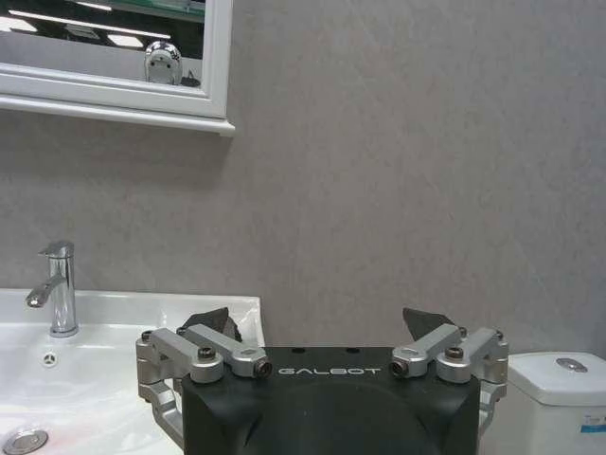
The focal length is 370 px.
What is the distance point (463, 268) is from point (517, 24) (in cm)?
61.4

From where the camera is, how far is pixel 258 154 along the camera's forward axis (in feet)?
2.683

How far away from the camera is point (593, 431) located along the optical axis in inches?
35.23

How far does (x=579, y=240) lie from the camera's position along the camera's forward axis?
1017 millimetres

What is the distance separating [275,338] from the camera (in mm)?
900

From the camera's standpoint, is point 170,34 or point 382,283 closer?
point 170,34

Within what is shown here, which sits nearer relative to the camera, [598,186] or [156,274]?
[156,274]

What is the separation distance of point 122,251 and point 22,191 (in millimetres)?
227

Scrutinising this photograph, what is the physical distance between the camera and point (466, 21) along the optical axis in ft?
2.808

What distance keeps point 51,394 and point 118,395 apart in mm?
120

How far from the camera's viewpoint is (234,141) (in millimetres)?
804

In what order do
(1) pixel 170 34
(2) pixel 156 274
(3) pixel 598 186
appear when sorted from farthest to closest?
(3) pixel 598 186 → (2) pixel 156 274 → (1) pixel 170 34

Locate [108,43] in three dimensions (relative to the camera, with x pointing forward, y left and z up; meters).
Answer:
(0.665, 0.346, 0.341)

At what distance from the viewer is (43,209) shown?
29.73 inches

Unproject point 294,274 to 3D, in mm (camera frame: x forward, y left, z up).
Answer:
(881, 7, -106)

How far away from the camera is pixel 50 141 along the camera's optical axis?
2.418 ft

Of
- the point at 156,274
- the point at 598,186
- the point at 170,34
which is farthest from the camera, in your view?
the point at 598,186

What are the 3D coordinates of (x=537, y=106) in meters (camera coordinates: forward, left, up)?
(0.928, -0.611, 0.315)

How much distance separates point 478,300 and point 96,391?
3.046ft

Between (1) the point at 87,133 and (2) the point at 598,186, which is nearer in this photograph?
(1) the point at 87,133

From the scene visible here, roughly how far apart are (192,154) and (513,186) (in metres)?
0.807

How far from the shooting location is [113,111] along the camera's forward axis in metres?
0.649

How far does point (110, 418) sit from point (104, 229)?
0.371m
